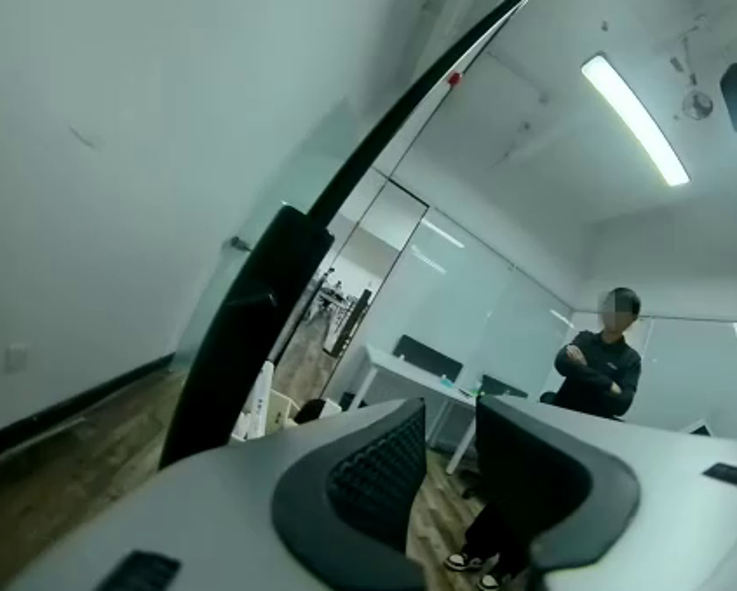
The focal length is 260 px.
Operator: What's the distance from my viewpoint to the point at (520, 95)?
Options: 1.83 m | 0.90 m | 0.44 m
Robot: 1.83 m
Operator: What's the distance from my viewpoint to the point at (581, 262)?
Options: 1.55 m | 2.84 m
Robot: 2.84 m
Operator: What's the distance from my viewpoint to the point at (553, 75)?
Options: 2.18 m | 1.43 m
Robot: 1.43 m
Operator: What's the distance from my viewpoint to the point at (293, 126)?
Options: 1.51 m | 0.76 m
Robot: 1.51 m
